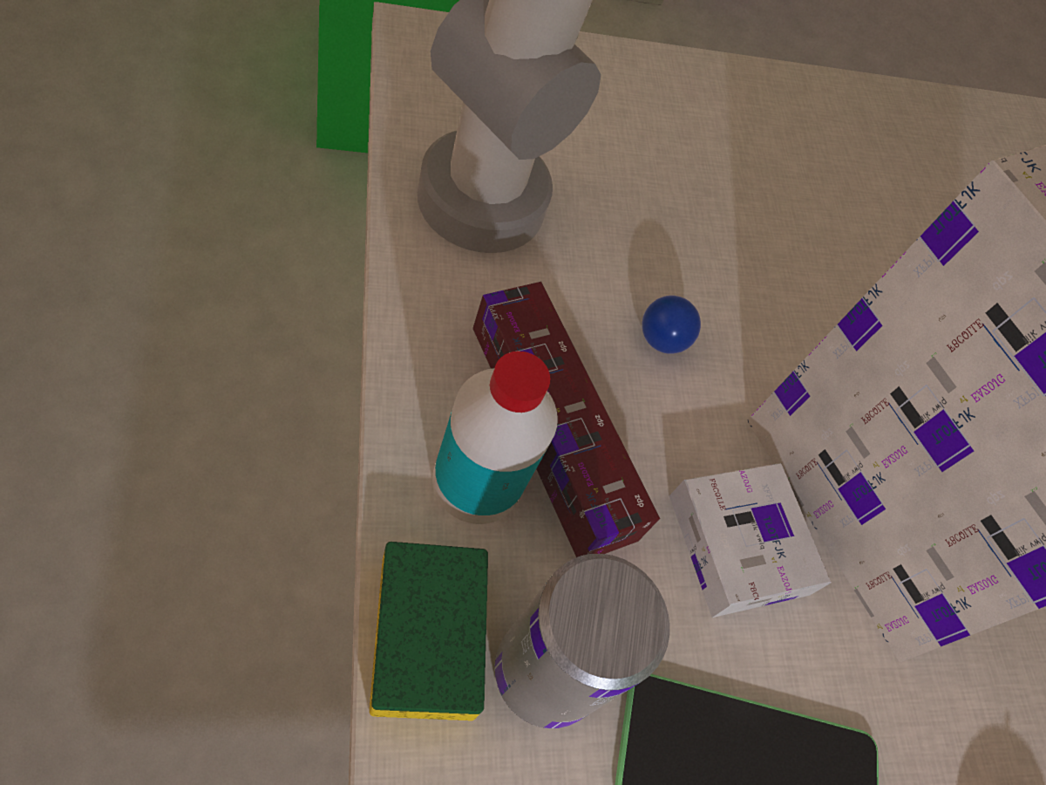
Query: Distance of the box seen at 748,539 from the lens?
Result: 56.7 centimetres
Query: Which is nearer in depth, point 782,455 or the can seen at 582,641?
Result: the can seen at 582,641
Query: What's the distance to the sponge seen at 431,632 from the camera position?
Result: 49.6 centimetres
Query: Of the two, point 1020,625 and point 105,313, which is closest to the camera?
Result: point 1020,625
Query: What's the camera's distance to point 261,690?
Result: 120.0 centimetres
